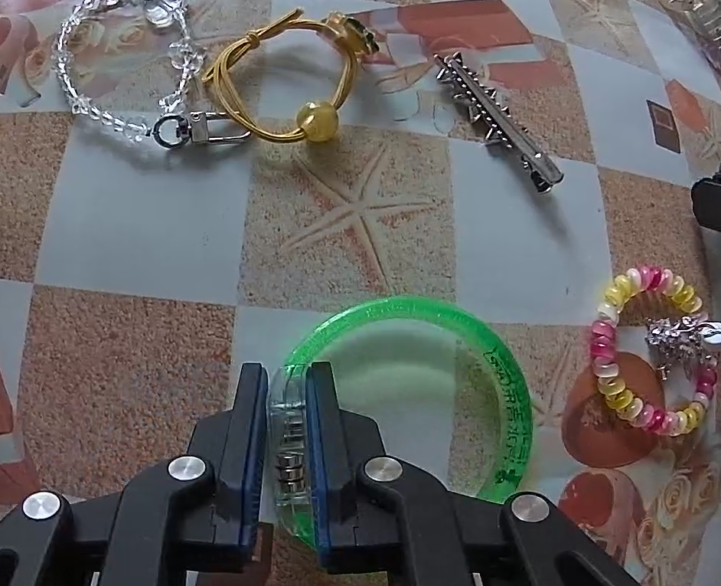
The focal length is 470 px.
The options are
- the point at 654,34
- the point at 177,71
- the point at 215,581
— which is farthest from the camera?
the point at 654,34

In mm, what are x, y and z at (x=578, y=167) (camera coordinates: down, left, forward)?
(-47, -88, 169)

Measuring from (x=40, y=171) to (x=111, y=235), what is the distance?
0.04 metres

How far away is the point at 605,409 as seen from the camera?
15.0 centimetres

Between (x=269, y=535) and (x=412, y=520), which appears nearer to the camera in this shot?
(x=412, y=520)

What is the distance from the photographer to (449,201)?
15.4 cm

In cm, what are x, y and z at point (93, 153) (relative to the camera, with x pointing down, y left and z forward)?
(-4.6, 8.8, 13.4)

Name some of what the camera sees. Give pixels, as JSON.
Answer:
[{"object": "green bangle", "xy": [404, 391]}, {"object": "beaded bracelet", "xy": [654, 348]}]

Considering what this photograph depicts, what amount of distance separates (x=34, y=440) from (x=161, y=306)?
0.06 metres

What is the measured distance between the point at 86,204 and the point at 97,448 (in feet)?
0.25

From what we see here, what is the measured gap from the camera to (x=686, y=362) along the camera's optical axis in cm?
16.1

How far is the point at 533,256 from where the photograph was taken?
15.6 cm

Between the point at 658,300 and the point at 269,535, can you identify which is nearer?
the point at 269,535

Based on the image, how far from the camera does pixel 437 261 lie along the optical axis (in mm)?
148

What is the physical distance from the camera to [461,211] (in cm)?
15.4

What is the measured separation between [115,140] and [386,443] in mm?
131

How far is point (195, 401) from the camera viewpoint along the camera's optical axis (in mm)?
126

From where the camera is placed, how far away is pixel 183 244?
0.14m
